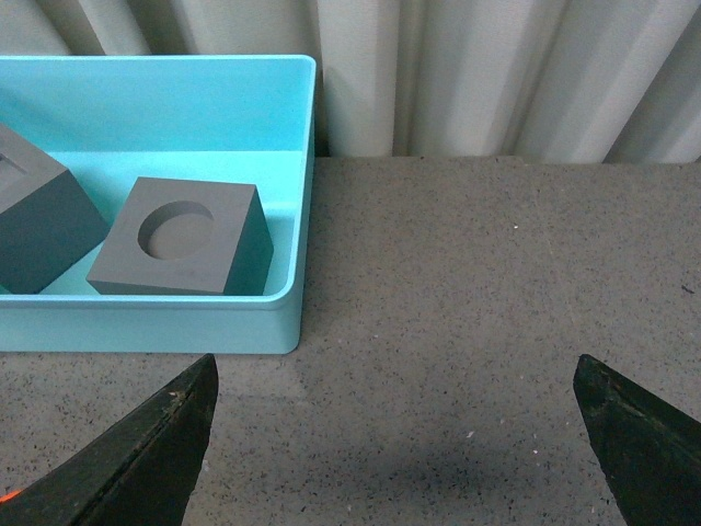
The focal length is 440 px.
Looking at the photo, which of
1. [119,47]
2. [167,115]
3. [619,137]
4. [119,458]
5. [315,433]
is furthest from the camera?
[619,137]

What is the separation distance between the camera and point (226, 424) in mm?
299

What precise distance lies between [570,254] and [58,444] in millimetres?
418

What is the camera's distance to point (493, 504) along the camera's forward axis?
270 millimetres

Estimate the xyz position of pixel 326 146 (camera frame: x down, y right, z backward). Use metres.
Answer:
(-0.127, -0.025, -0.454)

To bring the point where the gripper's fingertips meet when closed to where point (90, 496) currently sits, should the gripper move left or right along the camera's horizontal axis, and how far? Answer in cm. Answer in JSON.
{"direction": "left", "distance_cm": 4.4}

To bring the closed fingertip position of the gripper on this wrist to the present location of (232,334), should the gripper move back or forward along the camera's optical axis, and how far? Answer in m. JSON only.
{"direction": "forward", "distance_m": 0.184}

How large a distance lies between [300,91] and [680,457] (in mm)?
388

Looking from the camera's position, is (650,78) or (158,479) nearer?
(158,479)

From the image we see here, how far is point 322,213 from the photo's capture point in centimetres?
40.5

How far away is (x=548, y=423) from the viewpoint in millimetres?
297

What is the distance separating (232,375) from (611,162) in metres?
0.441

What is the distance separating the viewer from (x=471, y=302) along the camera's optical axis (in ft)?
1.147

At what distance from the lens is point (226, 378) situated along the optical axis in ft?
1.041

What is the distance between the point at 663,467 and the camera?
75 mm

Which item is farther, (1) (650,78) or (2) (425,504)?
(1) (650,78)

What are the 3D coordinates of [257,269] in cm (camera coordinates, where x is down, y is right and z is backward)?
(0.1, -7.2, -33.5)

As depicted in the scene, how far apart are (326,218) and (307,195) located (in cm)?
7.1

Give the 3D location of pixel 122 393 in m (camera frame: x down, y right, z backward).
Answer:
(0.090, -0.165, -0.311)

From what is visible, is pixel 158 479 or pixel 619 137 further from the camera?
pixel 619 137

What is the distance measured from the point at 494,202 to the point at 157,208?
29.2cm

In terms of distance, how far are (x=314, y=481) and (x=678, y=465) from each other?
0.245 meters

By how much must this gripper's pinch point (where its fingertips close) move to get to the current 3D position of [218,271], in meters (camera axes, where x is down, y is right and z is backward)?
(-0.021, -0.091, -0.171)

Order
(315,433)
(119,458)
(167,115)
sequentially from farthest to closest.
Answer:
(167,115), (315,433), (119,458)

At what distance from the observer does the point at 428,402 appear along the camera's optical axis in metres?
0.306

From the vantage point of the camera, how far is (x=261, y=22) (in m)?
0.362

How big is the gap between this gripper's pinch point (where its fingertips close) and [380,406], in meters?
0.218
